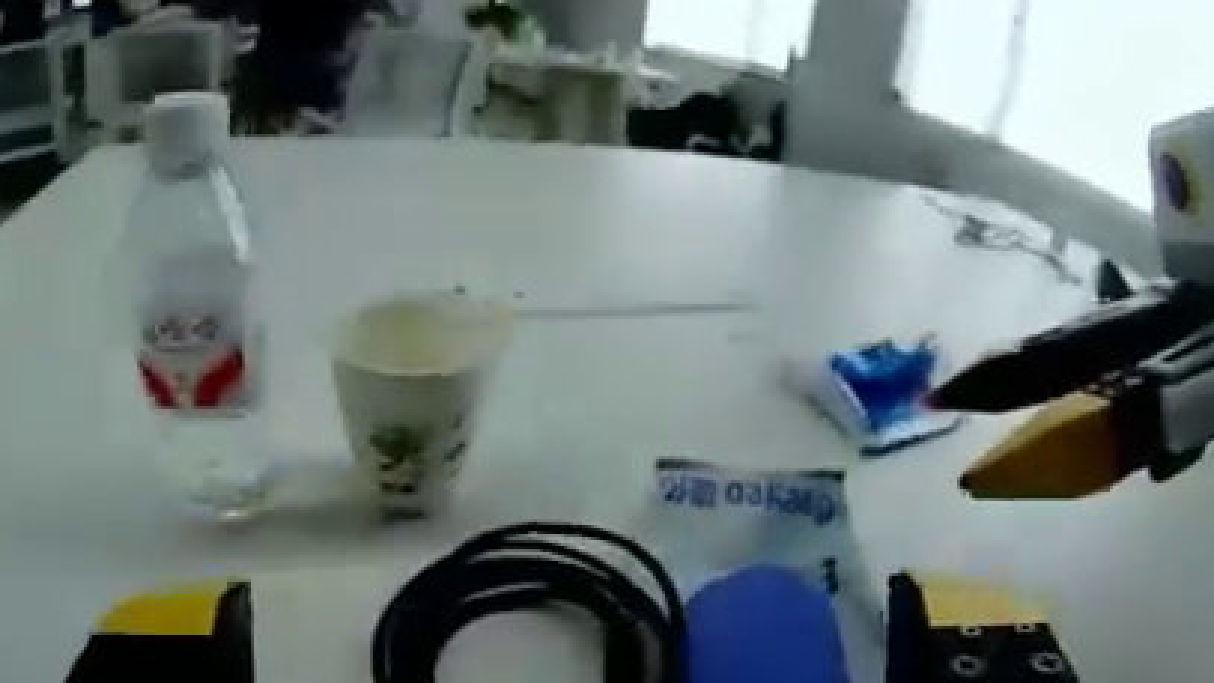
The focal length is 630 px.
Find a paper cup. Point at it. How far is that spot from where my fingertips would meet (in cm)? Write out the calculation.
Where the fingertips would meet: at (540, 561), depth: about 12.4 cm
Paper cup: at (416, 395), depth: about 23.5 cm
Ahead = object depth - fingertip depth = 23.5 - 12.4 = 11.1 cm
Right of the fingertips: about -4.9 cm
Down from the fingertips: about -2.1 cm
Straight-line distance = sqrt(ahead^2 + right^2 + down^2) = sqrt(11.1^2 + (-4.9)^2 + (-2.1)^2) = 12.3 cm
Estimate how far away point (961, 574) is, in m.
0.264
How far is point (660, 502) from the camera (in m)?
0.281
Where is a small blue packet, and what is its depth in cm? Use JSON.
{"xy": [884, 386], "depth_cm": 39.8}
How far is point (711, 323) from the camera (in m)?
0.496
